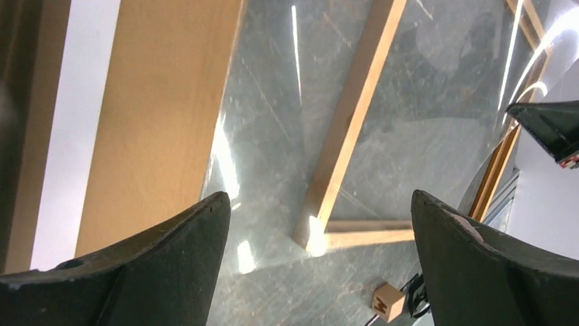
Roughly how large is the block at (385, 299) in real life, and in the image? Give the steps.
Actual size ≈ 4.5 cm
Opposite edges: (374, 291), (401, 312)
Apparent size = √((401 − 374)² + (312 − 291)²) = 34 px
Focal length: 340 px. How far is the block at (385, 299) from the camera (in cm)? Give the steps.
Distance from the camera = focal length × actual size ÷ apparent size = 340 × 4.5 ÷ 34 = 45.0 cm
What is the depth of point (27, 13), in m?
0.132
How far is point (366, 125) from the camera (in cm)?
30.9
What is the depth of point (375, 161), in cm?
33.8
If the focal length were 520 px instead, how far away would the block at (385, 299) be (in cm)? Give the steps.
Distance from the camera = focal length × actual size ÷ apparent size = 520 × 4.5 ÷ 34 = 68.8 cm
